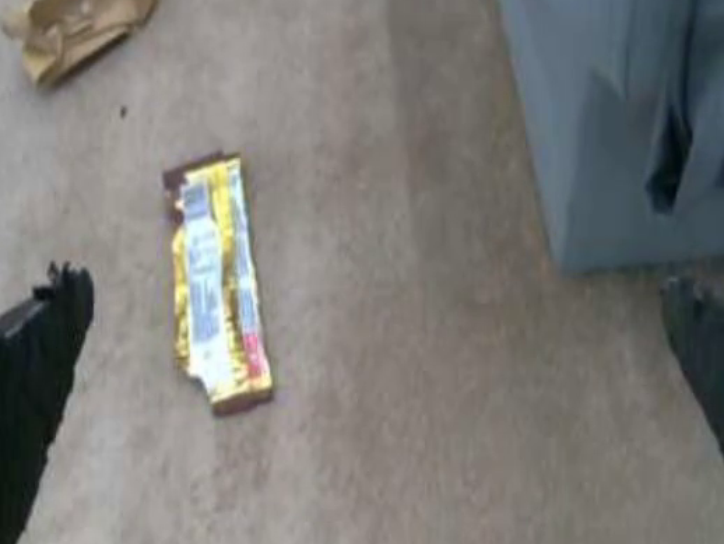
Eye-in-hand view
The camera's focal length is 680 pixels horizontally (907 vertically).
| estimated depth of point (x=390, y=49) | 73.8 centimeters |
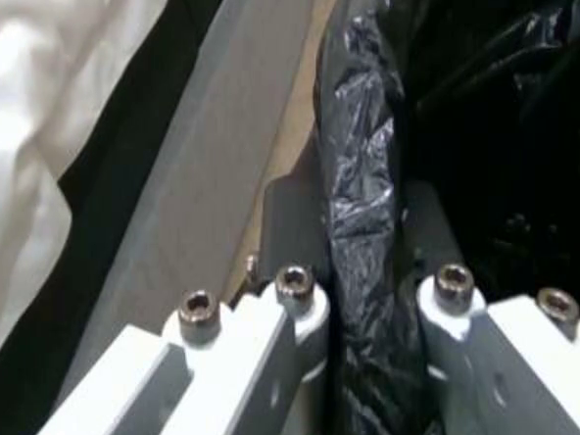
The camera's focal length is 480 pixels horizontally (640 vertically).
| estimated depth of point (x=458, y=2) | 15.8 centimeters |
